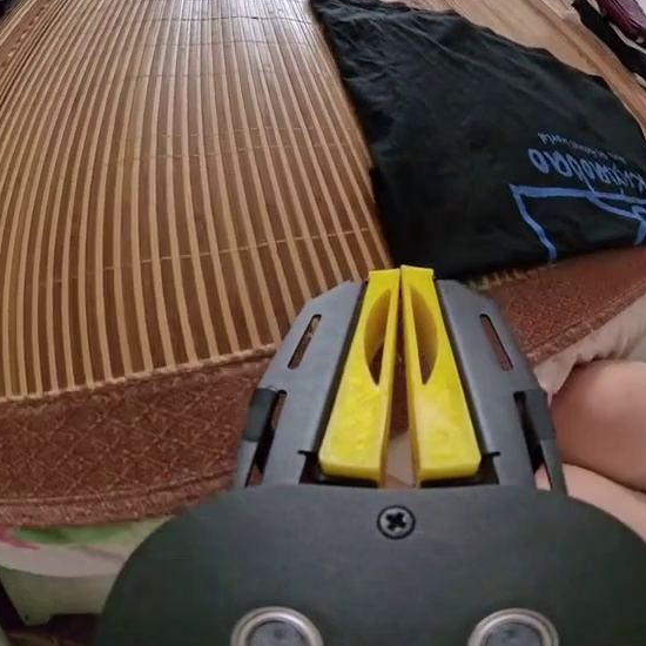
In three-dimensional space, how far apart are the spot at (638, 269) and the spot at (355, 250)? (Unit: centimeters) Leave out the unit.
42.2
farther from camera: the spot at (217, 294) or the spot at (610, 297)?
spot at (610, 297)
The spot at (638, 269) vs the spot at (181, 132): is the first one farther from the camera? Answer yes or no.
Yes
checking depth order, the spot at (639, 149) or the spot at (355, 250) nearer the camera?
spot at (355, 250)
